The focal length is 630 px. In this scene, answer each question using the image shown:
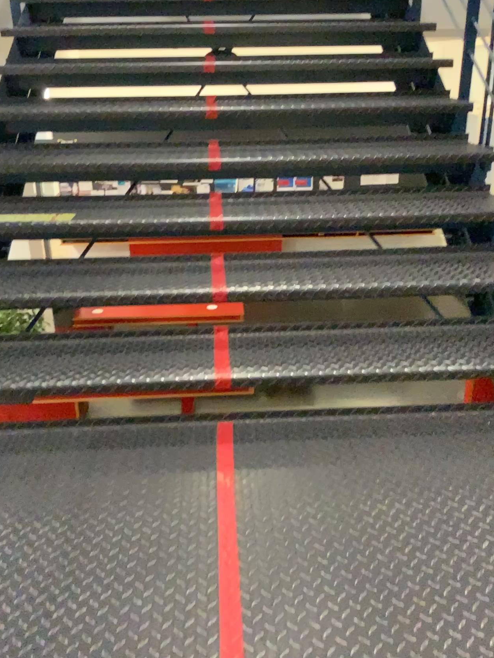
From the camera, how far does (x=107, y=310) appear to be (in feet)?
6.87

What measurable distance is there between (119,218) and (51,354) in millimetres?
640

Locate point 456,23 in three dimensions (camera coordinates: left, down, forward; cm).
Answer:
(-102, -148, 303)

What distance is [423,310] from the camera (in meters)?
2.27

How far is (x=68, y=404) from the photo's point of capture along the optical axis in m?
1.95

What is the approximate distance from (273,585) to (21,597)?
20.8 inches

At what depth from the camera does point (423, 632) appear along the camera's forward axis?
4.04 feet

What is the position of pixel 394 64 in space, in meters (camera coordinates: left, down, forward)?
(-0.70, -1.26, 2.98)

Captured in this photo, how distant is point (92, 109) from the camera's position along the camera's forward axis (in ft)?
9.54

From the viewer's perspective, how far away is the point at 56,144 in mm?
2742

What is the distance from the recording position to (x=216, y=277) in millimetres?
2204

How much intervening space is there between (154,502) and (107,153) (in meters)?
1.63

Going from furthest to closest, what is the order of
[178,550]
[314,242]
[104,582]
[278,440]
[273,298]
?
[314,242]
[273,298]
[278,440]
[178,550]
[104,582]

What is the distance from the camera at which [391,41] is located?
3105 mm

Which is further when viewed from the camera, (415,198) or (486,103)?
(486,103)

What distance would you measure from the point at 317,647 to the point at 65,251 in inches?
66.3

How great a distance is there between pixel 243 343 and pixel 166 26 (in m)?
2.01

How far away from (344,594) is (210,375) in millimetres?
781

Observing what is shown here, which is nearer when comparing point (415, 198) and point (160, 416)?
point (160, 416)

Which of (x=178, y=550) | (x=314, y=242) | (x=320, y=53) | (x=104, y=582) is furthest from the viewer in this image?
(x=320, y=53)

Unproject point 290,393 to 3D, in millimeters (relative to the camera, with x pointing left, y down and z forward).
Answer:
(-136, 199, 1956)

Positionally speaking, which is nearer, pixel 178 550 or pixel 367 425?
pixel 178 550

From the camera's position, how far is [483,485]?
1653 mm
